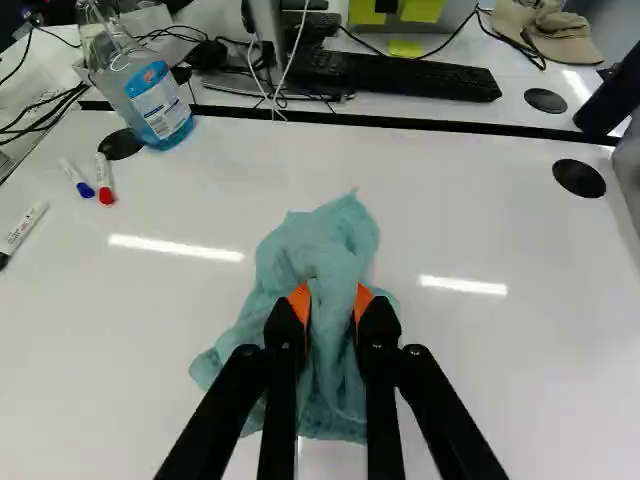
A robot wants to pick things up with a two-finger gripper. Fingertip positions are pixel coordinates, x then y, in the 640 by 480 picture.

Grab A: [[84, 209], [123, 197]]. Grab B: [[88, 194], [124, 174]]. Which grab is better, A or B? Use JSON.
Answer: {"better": "B", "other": "off_balance"}

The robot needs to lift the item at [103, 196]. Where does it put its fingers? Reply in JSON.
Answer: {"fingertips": [[94, 183], [116, 175]]}

